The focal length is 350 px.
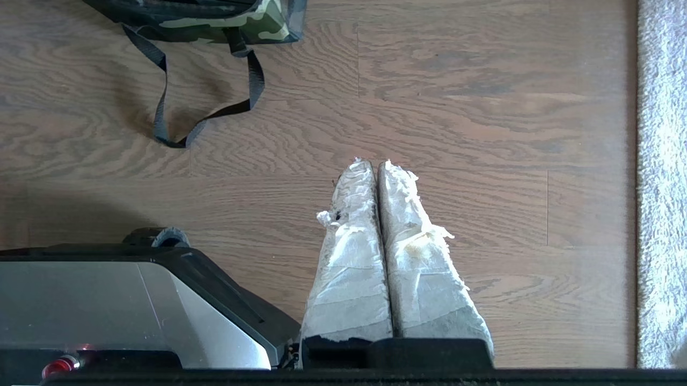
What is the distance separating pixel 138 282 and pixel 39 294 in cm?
11.8

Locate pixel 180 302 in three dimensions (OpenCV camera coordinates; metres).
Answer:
(-0.178, 0.117, 0.368)

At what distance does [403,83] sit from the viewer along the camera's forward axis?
0.595 metres

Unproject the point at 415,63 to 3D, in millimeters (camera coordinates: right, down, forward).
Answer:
(120, -224, 592)

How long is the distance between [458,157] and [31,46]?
2.604 feet

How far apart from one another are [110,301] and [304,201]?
320 mm

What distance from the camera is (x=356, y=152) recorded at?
601 millimetres

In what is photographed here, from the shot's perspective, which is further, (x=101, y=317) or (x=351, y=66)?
(x=351, y=66)

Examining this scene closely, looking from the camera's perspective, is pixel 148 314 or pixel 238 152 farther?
pixel 238 152

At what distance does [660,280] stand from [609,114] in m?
0.298

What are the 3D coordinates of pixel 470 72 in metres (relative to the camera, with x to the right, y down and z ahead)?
(0.215, -0.208, 0.587)

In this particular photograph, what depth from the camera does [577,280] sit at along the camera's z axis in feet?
1.952

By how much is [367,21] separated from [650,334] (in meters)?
0.733

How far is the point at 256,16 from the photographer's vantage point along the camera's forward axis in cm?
46.3

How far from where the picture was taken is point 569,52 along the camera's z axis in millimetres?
576

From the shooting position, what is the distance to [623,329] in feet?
1.963

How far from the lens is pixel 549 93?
0.580m

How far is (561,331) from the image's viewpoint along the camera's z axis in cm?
60.3

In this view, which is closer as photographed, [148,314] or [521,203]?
[148,314]

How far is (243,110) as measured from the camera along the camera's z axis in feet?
1.940

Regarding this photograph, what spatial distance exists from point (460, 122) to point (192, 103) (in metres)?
0.472
